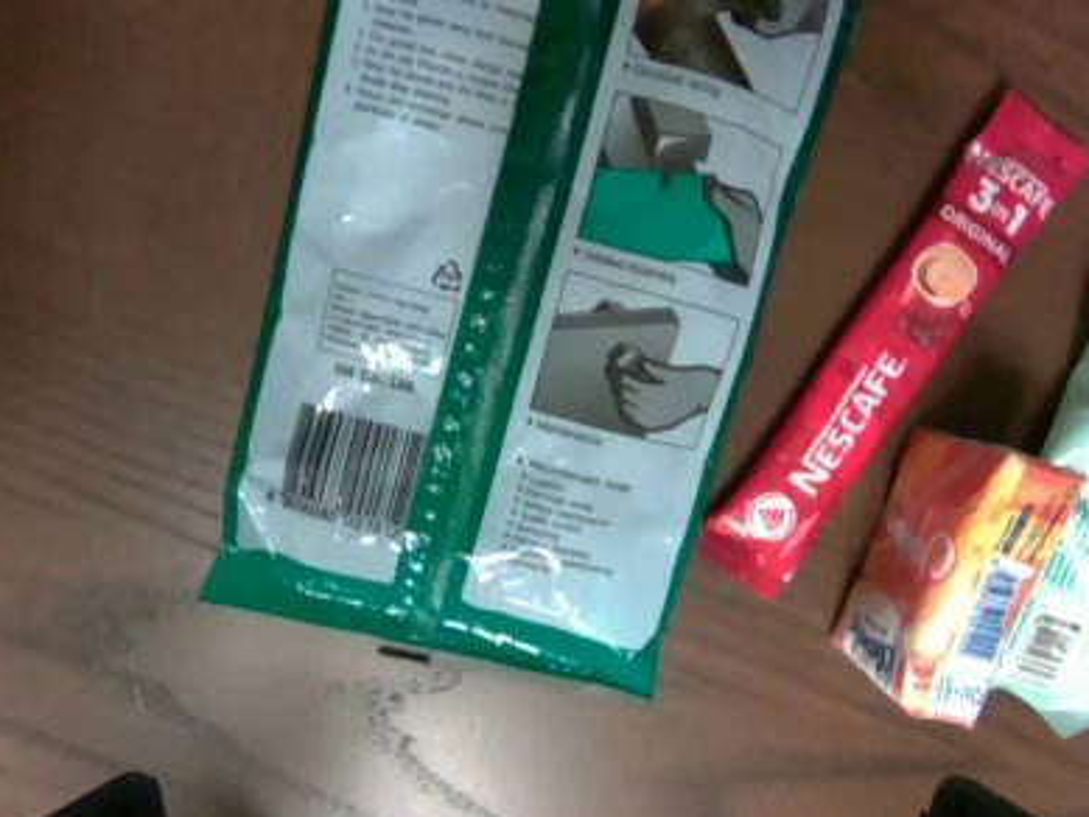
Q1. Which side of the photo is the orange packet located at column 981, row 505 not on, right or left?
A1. left

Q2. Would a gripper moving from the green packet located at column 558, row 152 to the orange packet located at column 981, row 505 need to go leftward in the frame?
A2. no

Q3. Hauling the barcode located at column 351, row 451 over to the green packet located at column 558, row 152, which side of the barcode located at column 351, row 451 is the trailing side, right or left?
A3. left

